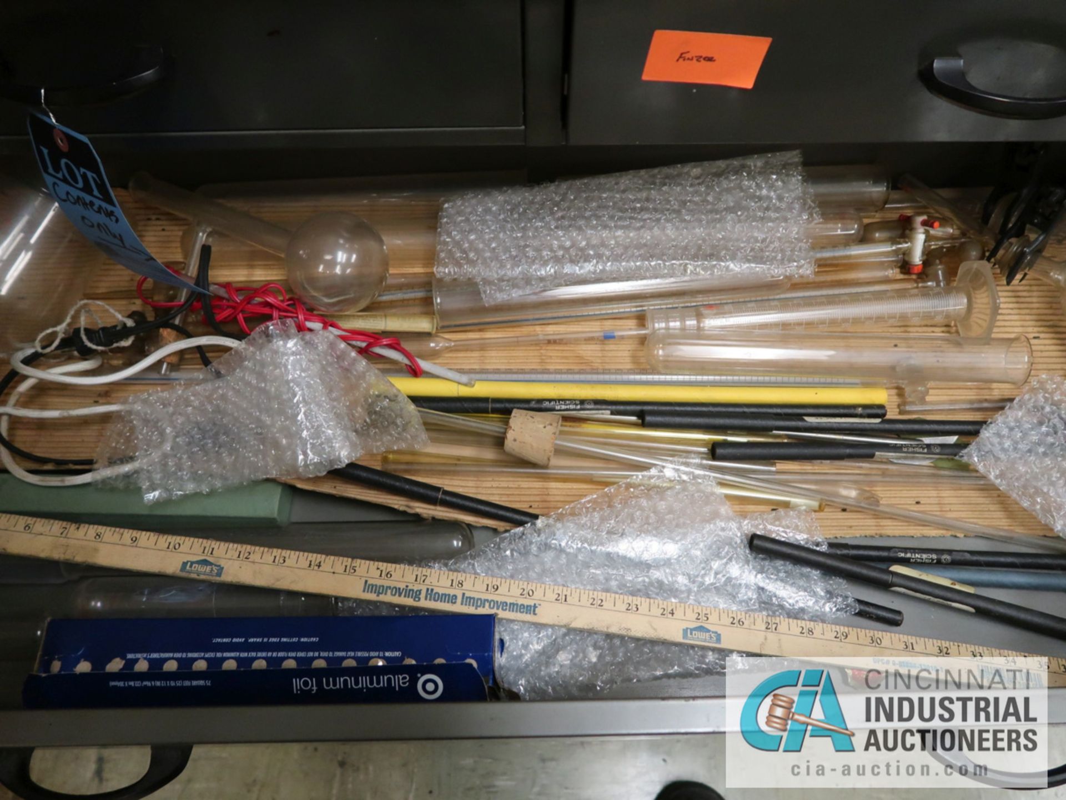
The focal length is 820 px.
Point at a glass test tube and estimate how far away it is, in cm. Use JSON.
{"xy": [844, 356], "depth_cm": 64.3}
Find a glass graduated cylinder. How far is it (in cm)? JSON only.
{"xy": [854, 309], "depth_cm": 66.3}
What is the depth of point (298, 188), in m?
0.707
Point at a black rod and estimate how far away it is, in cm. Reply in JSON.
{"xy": [634, 406], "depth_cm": 61.2}
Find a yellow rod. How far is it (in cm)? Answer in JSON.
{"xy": [649, 390], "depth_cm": 61.5}
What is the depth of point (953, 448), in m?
0.617
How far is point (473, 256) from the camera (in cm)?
65.6
